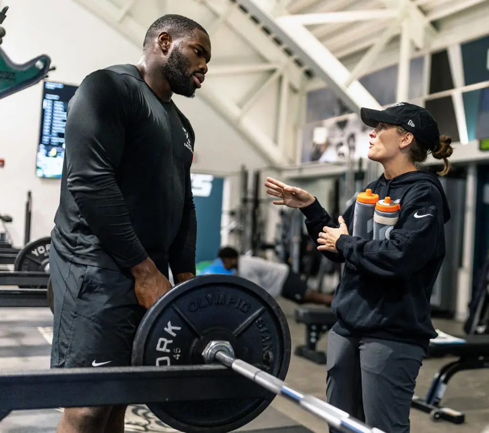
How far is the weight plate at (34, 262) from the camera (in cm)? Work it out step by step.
Edge pixels: (41, 237), (37, 288)
Actual size ≈ 34.9 cm
Apparent size = √((41 - 37)² + (288 - 237)²) = 51 px
Focal length ≈ 560 px
Distance from the camera = focal length · actual size / apparent size = 560 · 34.9 / 51 = 383.2 cm
